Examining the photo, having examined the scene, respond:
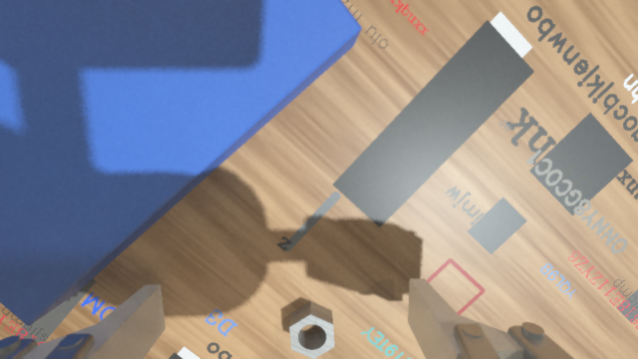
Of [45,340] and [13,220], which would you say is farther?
[45,340]

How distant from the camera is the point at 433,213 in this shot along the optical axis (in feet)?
0.360

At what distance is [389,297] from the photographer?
115 millimetres

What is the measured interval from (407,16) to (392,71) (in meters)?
0.018

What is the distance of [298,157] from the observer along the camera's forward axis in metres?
0.105

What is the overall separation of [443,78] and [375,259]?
0.070 meters

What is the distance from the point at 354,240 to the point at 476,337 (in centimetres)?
5.0

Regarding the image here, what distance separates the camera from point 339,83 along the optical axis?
0.331 feet

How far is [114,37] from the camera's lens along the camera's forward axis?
7.9 cm

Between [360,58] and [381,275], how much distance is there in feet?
0.262

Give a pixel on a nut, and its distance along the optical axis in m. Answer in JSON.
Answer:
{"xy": [308, 340], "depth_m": 0.114}

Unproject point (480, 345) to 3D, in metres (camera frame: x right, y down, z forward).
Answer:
(0.037, 0.038, 0.067)

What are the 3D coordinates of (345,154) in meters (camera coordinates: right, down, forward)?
(0.009, -0.009, 0.105)

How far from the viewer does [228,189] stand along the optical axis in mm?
107

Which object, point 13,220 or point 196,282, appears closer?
point 13,220

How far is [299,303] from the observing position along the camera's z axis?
11.5 centimetres

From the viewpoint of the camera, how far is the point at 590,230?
0.112 metres
